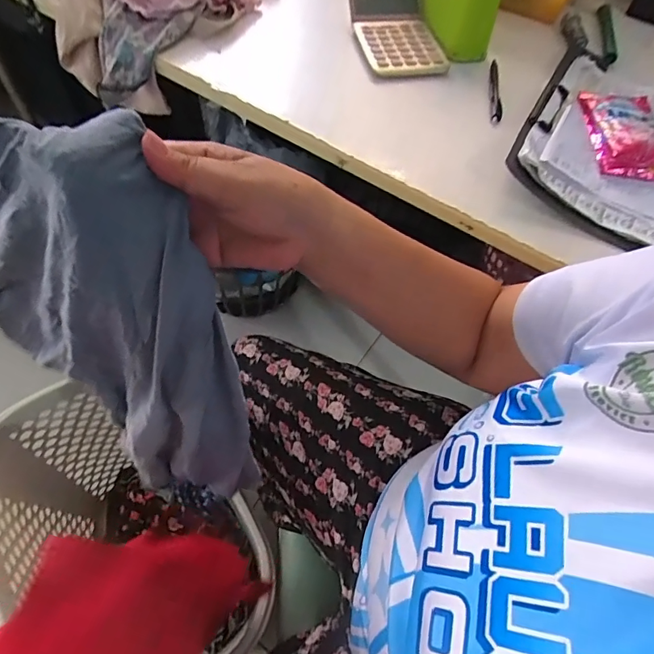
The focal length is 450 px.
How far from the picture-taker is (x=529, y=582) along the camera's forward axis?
221 millimetres

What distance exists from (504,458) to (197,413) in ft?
0.775

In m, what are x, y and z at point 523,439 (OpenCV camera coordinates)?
(0.114, 0.066, 0.263)

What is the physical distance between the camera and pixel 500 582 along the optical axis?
0.760 feet

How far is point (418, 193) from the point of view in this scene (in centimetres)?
50.8

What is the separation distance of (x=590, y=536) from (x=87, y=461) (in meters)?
0.828

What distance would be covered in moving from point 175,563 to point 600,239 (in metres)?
0.521

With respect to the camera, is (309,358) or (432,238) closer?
(309,358)

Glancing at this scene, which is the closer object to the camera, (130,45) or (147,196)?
(147,196)

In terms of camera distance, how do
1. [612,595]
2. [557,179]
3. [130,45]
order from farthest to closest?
[130,45] → [557,179] → [612,595]

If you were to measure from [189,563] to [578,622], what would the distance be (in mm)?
301

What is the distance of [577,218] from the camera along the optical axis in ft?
1.631

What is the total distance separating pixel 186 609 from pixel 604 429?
12.86 inches

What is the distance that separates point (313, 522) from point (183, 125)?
35.80 inches

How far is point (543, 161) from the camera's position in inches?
20.35

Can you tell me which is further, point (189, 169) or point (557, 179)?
point (557, 179)

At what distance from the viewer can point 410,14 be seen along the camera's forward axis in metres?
0.699

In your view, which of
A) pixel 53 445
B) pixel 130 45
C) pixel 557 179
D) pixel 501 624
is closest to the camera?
pixel 501 624

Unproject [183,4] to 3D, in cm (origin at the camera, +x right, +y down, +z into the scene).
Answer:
(-18.6, -41.5, 61.4)

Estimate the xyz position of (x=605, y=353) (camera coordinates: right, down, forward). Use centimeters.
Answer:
(15.6, 1.6, 25.9)

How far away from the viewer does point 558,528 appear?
0.735 feet

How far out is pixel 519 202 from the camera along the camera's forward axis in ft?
1.695

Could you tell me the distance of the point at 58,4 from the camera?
650mm
